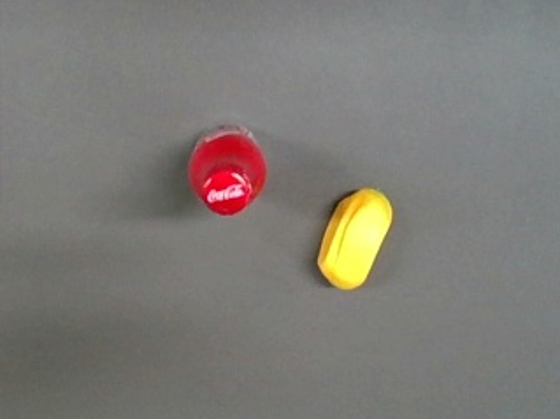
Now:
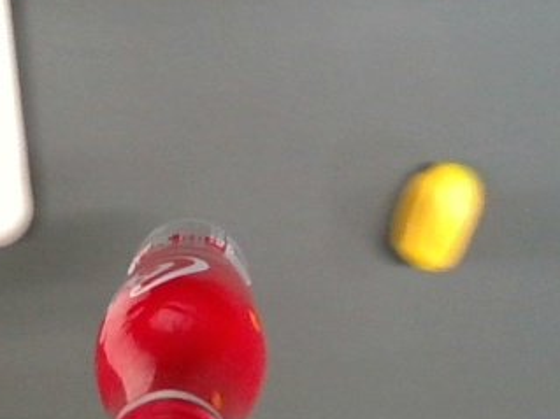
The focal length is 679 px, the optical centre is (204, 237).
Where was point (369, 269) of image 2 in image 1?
[294, 287]
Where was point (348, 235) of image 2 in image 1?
[275, 254]
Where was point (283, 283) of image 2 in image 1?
[213, 294]
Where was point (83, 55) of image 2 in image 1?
[44, 68]
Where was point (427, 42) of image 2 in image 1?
[353, 82]
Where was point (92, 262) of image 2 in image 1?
[36, 259]
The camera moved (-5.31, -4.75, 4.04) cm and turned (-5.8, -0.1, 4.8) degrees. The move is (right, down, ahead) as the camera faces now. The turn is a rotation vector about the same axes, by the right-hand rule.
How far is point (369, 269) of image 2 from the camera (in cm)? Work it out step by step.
In image 1: (294, 287)
Lens distortion: small
Corrected for the turn = (294, 287) rotated by (5.8, 0.1, -4.8) degrees = (296, 211)
Parallax in x = 296 - 369 = -73 px
Pixels from centre = 296 - 204 = 92 px
Depth = (focal length * move right - pixels from centre * move ahead) / parallax = (679 * (-5.31) - 92 * 4.04) / (-73) = (-3605.49 - 371.68) / (-73) = -3977.17 / (-73) = 54.5 cm
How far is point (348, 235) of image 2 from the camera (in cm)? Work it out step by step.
In image 1: (275, 254)
Lens distortion: small
Corrected for the turn = (275, 254) rotated by (5.8, 0.1, -4.8) degrees = (275, 179)
Parallax in x = 275 - 348 = -73 px
Pixels from centre = 275 - 204 = 71 px
Depth = (focal length * move right - pixels from centre * move ahead) / parallax = (679 * (-5.31) - 71 * 4.04) / (-73) = (-3605.49 - 286.84) / (-73) = -3892.33 / (-73) = 53.3 cm
